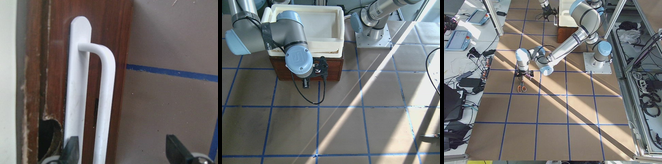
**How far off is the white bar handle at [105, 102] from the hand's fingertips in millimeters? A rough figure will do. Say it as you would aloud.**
forty-eight millimetres

